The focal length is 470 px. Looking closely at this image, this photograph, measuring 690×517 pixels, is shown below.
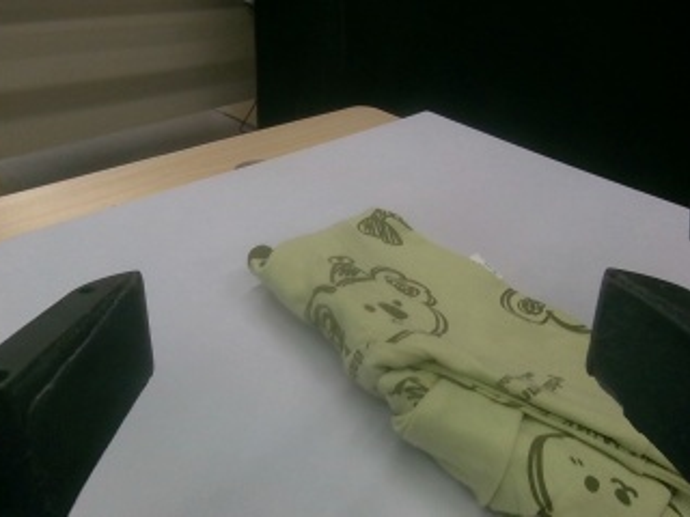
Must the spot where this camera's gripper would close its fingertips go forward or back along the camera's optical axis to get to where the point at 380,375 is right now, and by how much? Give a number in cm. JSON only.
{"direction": "forward", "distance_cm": 9.1}

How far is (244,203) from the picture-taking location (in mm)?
362

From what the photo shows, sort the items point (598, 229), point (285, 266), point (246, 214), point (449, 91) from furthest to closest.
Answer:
point (449, 91), point (598, 229), point (246, 214), point (285, 266)

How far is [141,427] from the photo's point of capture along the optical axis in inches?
7.93

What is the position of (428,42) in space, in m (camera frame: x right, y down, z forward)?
(0.197, -0.518, 1.122)

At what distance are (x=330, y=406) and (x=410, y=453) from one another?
0.04m

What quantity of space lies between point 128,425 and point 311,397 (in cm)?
8.4

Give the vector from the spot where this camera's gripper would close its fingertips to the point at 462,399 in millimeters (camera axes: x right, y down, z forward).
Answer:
(43, 51, 80)

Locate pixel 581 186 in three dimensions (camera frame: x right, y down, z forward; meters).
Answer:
(0.227, -0.070, 0.461)

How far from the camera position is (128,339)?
0.269ft

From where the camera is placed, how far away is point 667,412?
0.08 metres

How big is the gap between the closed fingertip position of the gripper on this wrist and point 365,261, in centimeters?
16.1

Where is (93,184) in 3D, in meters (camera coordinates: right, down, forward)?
(-0.223, -0.066, 0.400)

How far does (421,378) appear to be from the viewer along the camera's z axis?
199mm

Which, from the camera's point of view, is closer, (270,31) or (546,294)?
(546,294)

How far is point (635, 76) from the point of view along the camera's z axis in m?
0.78

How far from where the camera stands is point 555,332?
0.25 meters

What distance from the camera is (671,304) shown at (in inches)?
3.03

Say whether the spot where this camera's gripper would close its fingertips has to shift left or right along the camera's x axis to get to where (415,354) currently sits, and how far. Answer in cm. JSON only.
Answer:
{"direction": "right", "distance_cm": 2.5}

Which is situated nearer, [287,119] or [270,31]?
[270,31]

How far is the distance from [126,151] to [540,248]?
1753mm

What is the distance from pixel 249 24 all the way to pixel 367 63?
0.54 meters

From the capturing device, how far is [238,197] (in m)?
0.37

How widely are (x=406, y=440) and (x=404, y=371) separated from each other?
0.03 m

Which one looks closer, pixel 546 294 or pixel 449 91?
pixel 546 294

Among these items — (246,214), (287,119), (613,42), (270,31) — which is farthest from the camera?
(287,119)

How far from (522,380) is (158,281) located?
0.21m
